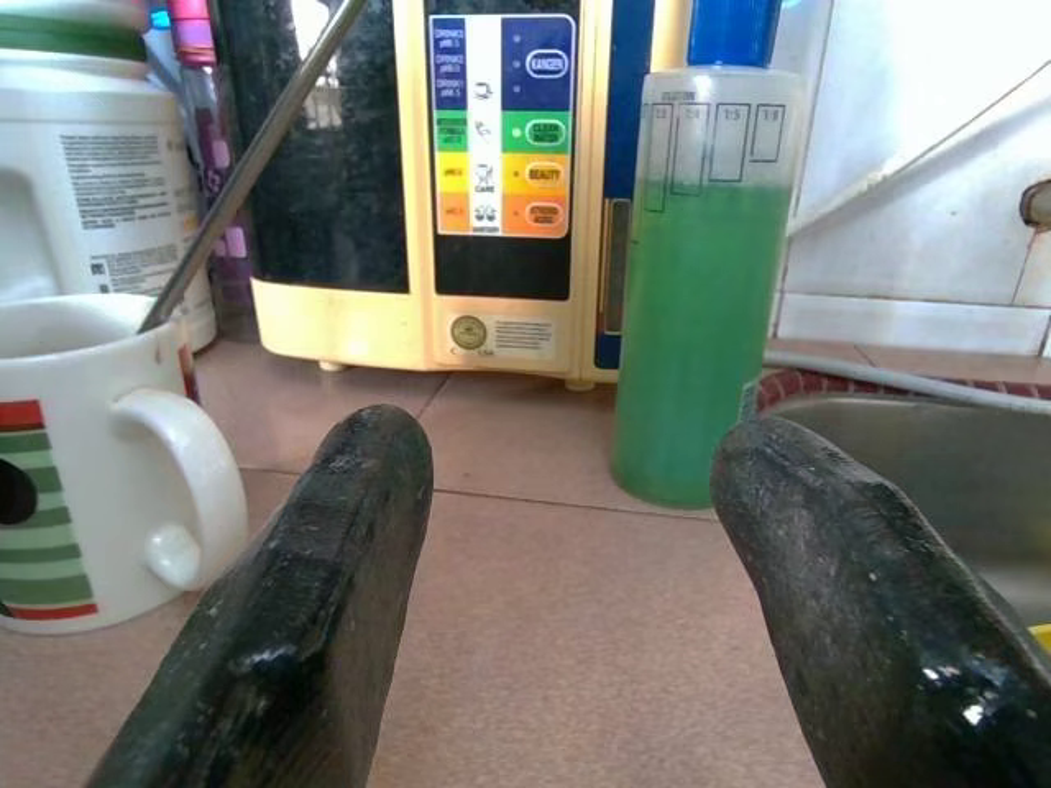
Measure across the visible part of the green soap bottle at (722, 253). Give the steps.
Physical size ≈ 5.6 cm
Opposite edges: (630, 245), (781, 258)
Apparent size = sqrt((781 - 630)^2 + (258 - 245)^2) = 152 px
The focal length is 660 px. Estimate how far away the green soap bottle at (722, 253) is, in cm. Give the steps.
Depth = focal length * physical size / apparent size = 660 * 5.6 / 152 = 24.3 cm
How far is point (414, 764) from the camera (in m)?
0.169
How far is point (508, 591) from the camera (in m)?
0.231
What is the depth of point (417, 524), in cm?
9.7
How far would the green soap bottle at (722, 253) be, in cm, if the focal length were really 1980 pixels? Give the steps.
Depth = focal length * physical size / apparent size = 1980 * 5.6 / 152 = 72.9 cm
